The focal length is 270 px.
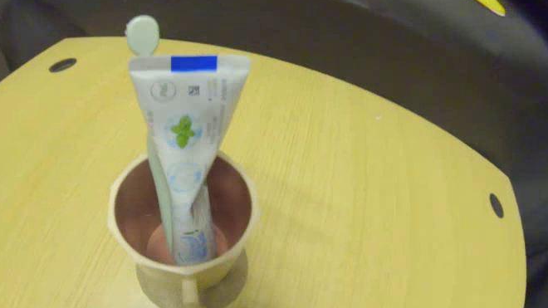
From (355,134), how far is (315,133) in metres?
0.070

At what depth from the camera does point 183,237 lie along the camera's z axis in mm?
128

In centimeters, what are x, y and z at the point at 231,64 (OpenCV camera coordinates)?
(-1.5, -4.4, 10.7)

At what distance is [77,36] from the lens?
47.1cm

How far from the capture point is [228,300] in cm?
17.3

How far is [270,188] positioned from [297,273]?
0.100 m

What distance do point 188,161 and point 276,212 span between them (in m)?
0.150

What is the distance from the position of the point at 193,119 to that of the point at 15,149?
299 millimetres

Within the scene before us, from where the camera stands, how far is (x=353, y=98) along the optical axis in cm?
45.3

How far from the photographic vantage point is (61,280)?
0.456ft

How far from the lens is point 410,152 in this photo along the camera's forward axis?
0.398 metres

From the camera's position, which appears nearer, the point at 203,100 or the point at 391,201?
the point at 203,100

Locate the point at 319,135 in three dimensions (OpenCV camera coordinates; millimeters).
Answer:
(61, -29, 353)

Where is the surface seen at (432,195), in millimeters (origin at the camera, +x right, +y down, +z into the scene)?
(241, 50, 347)

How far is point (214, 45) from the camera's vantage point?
479mm

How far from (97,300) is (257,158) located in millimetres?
224

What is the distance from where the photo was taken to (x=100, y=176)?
22.2cm

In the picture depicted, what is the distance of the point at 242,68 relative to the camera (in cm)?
10.9

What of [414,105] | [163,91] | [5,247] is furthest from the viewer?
[414,105]

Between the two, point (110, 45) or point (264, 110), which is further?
point (110, 45)

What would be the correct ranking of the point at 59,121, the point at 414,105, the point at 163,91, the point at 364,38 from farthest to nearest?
the point at 414,105
the point at 364,38
the point at 59,121
the point at 163,91

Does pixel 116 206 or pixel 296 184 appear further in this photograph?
pixel 296 184

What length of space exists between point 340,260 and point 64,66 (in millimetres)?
562
